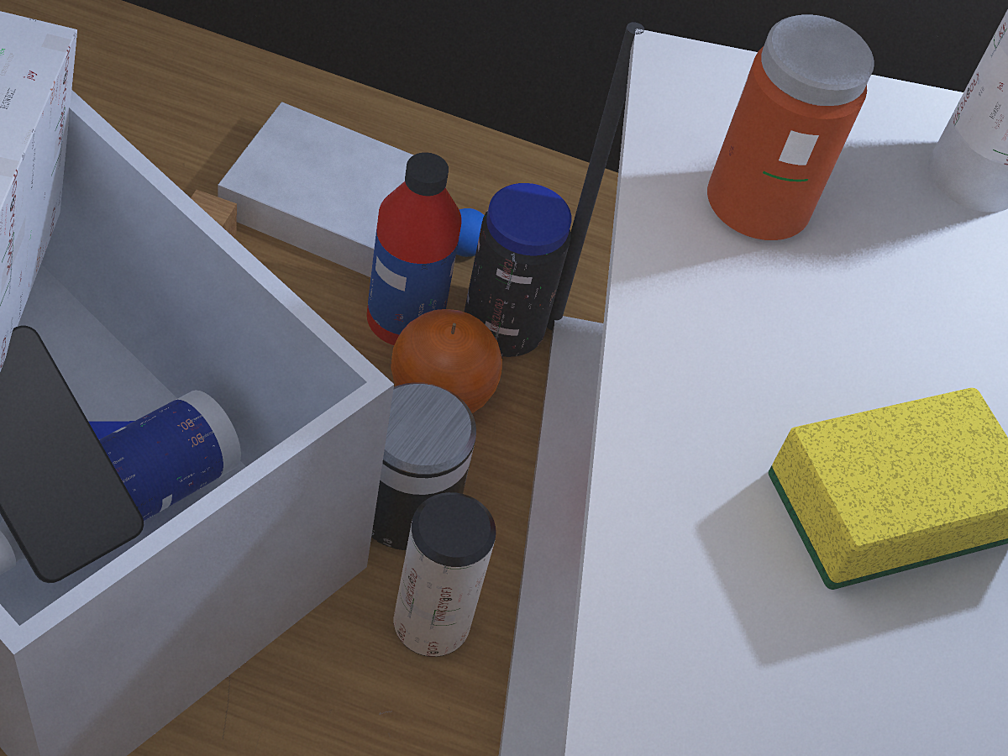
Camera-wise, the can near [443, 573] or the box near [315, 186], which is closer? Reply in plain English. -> Of the can near [443, 573] and the box near [315, 186], nearest the camera position is the can.
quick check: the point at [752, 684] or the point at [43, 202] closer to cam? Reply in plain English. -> Of the point at [752, 684] and the point at [43, 202], the shallower in depth is the point at [752, 684].
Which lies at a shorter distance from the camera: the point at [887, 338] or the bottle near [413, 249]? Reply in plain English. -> Between the point at [887, 338] and the bottle near [413, 249], the one that comes first in depth is the point at [887, 338].
